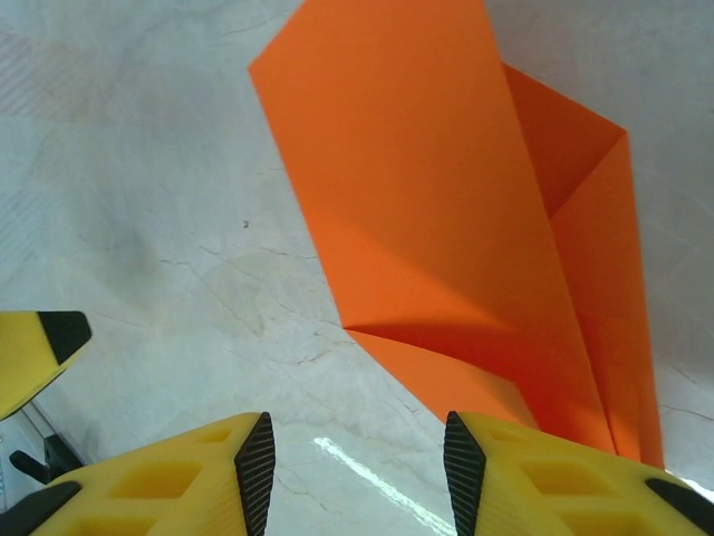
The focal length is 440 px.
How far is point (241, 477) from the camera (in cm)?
7.2
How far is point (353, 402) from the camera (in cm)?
17.4
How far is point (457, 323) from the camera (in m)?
0.129
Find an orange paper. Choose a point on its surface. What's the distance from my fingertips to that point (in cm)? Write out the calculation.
Where the fingertips would meet: at (358, 435), depth ≈ 9.3 cm
Orange paper: at (437, 179), depth ≈ 12.3 cm
Ahead = object depth - fingertip depth = 12.3 - 9.3 = 3.0 cm
Right of the fingertips ≈ 2.3 cm
Down from the fingertips ≈ -6.0 cm
Straight-line distance = √(ahead² + right² + down²) = √(3.0² + 2.3² + (-6.0)²) = 7.1 cm
